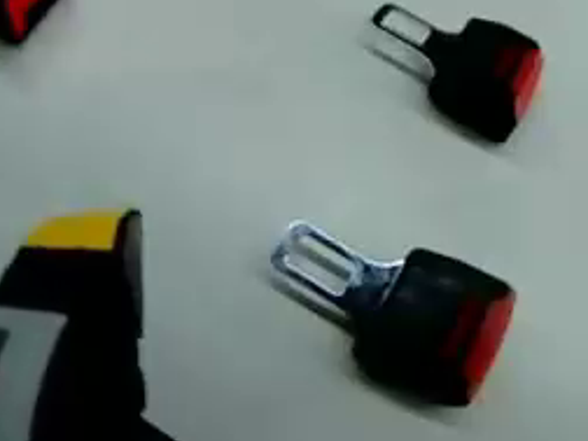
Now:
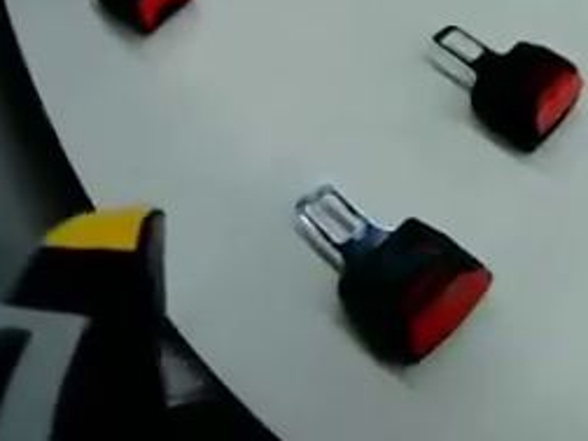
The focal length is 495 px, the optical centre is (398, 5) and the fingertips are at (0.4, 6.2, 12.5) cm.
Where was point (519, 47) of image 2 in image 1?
[472, 25]
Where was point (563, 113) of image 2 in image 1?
[530, 96]
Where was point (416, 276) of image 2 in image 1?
[449, 319]
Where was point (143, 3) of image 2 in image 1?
[10, 4]
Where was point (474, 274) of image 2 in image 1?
[504, 298]
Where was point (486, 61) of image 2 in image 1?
[438, 44]
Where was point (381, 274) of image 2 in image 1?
[403, 322]
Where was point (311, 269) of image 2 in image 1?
[309, 330]
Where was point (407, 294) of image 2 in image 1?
[446, 341]
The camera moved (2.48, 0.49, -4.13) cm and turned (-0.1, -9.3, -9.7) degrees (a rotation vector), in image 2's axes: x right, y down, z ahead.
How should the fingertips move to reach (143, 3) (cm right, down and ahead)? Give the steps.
Same point in image 1: (10, 4)
Lens distortion: too large to triangulate
Depth: about 28.1 cm
Right of the camera: about -16.0 cm
Down from the camera: about -0.1 cm
From the fingertips = (right, down, depth) - fingertips = (-16.0, -0.1, 28.1) - (0.4, 6.2, 12.5) = (-16.4, -6.3, 15.6) cm
Would closing now pinch that exact spot? no
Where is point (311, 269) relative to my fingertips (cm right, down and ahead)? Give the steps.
Same point in image 1: (309, 330)
Lens distortion: too large to triangulate
Depth: about 19.4 cm
Right of the camera: about -3.9 cm
Down from the camera: about 11.7 cm
From the fingertips = (right, down, depth) - fingertips = (-3.9, 11.7, 19.4) - (0.4, 6.2, 12.5) = (-4.3, 5.5, 6.9) cm
Would closing now pinch that exact spot? no
